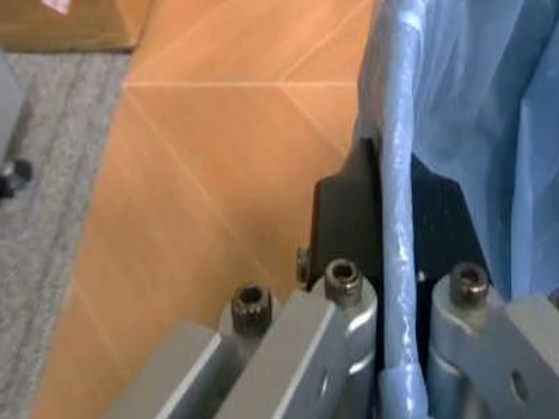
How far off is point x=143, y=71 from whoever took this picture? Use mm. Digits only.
599
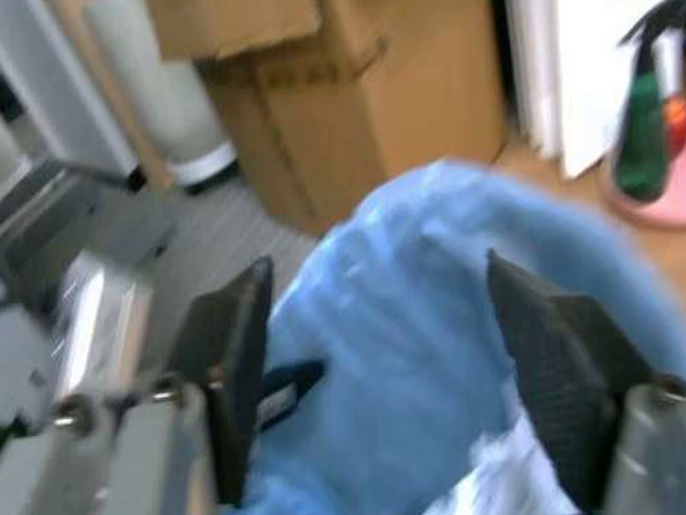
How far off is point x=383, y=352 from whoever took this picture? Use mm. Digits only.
264
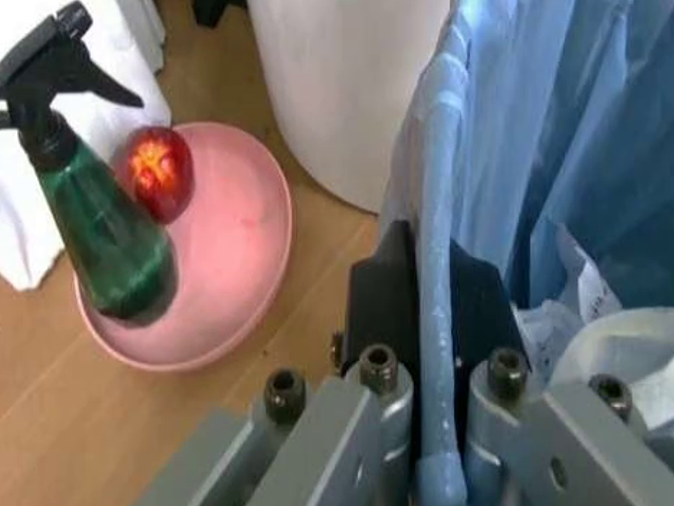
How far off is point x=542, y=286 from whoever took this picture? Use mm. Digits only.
238
